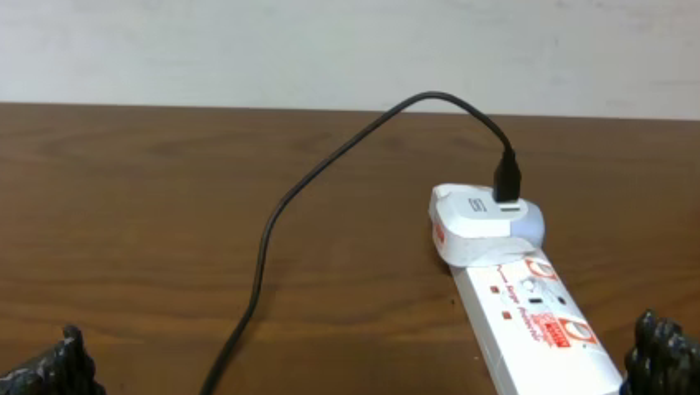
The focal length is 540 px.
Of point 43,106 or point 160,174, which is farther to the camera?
point 43,106

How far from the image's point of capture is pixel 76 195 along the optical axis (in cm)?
43.7

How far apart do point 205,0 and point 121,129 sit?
15.7 centimetres

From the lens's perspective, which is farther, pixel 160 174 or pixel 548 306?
pixel 160 174

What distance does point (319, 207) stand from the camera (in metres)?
0.442

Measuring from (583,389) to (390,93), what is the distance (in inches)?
16.35

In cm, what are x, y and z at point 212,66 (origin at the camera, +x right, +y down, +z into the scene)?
(-15.1, -14.3, 58.4)

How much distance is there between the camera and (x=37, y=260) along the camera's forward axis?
0.366 m

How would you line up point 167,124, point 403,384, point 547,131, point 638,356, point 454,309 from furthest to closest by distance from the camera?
1. point 547,131
2. point 167,124
3. point 454,309
4. point 403,384
5. point 638,356

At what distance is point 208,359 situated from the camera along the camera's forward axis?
0.302 m

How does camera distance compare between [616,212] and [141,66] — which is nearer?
[616,212]

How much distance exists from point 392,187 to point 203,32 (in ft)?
0.881

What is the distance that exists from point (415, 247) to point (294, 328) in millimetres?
119

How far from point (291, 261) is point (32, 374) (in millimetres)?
301

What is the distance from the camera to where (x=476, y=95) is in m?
0.624

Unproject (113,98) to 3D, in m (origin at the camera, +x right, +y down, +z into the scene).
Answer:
(-0.263, -0.110, 0.592)

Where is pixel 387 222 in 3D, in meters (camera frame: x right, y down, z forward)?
(0.030, 0.020, 0.428)

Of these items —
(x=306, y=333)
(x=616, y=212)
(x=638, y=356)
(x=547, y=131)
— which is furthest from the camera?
(x=547, y=131)

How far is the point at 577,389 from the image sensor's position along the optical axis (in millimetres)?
268

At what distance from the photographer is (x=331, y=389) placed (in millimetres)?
290

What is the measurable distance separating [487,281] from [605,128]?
0.381 metres

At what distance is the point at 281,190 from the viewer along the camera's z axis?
46.2 centimetres

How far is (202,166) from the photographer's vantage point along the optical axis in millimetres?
488
